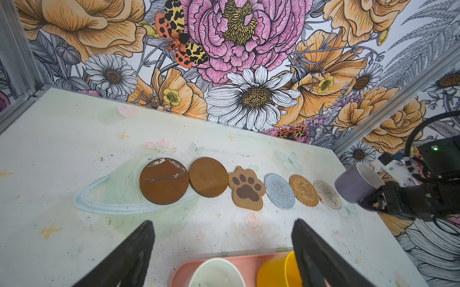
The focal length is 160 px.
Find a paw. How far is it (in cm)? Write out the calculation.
Position in the image: (248, 186)
Edge pixels: (228, 184), (265, 192)
Apparent span = √((265 − 228)² + (192 − 184)²) = 38 px
Physical span ≈ 11.2 cm
Distance from the camera = focal length × physical span ÷ apparent span = 160 × 11.2 ÷ 38 = 47.2 cm
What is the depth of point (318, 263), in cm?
7.3
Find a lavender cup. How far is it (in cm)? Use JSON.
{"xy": [358, 182], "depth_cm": 43.9}
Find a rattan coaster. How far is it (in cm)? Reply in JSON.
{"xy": [305, 193], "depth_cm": 53.3}
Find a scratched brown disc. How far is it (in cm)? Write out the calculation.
Position in the image: (163, 180)
Edge pixels: (142, 170), (185, 192)
Apparent span = √((185 − 142)² + (192 − 170)²) = 48 px
Physical span ≈ 10.8 cm
Distance from the camera = focal length × physical span ÷ apparent span = 160 × 10.8 ÷ 48 = 36.0 cm
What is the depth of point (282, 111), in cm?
63.8
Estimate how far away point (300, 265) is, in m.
0.089
